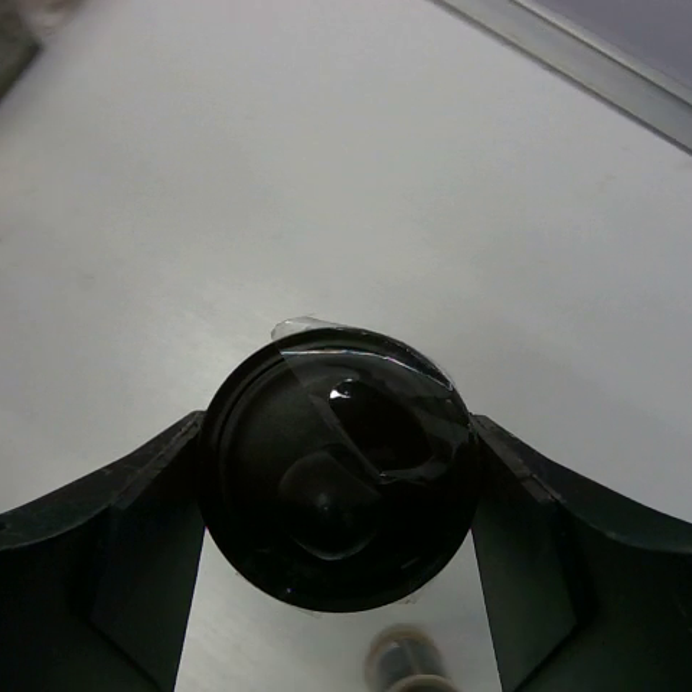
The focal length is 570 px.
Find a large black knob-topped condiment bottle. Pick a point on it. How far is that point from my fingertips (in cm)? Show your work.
Where the fingertips would meet: at (336, 423), depth ≈ 14.9 cm
Large black knob-topped condiment bottle: at (339, 488), depth ≈ 11.6 cm
Forward = object depth − fingertip depth = 11.6 − 14.9 = -3.3 cm
Right of the fingertips ≈ 0.1 cm
Down from the fingertips ≈ 0.9 cm
Distance = √(forward² + right² + down²) = √((-3.3)² + 0.1² + 0.9²) = 3.4 cm
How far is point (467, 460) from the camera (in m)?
0.120
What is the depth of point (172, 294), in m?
0.323
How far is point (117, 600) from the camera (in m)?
0.083
